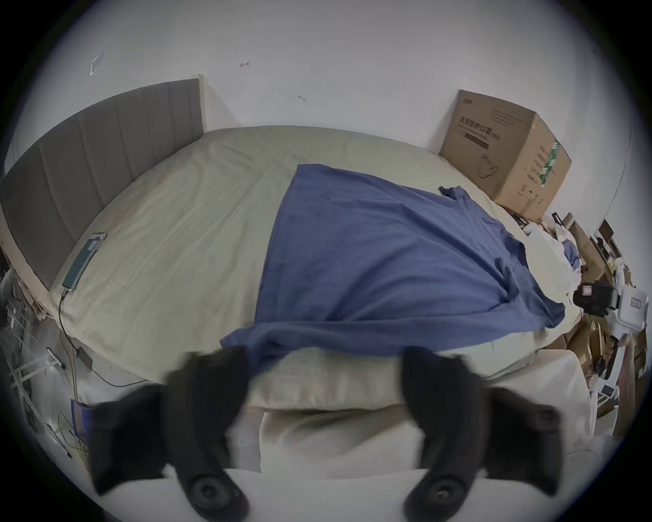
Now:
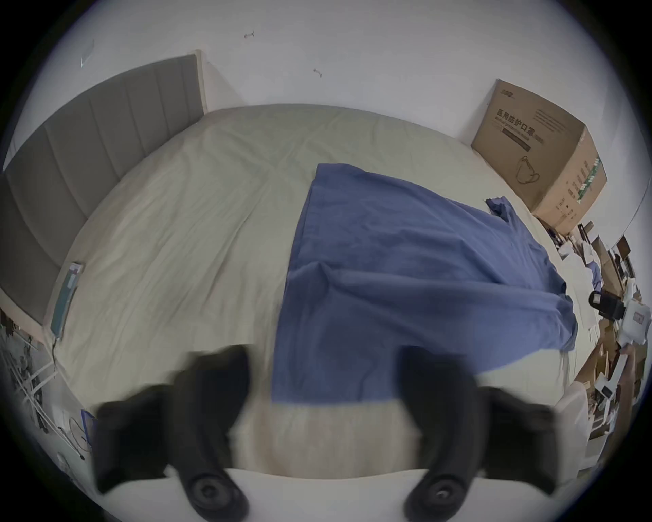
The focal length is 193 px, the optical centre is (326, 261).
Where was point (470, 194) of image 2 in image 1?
[423, 183]
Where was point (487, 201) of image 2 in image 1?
[439, 187]
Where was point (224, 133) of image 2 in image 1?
[225, 147]
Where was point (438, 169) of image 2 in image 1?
[397, 168]
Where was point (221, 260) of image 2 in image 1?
[231, 217]
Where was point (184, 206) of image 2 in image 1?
[200, 191]
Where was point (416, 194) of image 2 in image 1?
[370, 181]
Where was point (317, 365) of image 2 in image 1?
[292, 267]
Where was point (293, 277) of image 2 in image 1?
[279, 224]
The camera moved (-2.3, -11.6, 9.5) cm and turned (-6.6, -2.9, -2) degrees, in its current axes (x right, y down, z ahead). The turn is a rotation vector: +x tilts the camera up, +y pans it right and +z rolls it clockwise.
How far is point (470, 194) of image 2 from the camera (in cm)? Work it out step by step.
In image 1: (423, 183)
Lens distortion: too large to triangulate
Estimated depth ≈ 38.4 cm
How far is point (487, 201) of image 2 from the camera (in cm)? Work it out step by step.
In image 1: (439, 187)
Lens distortion: too large to triangulate
Estimated depth ≈ 37.2 cm
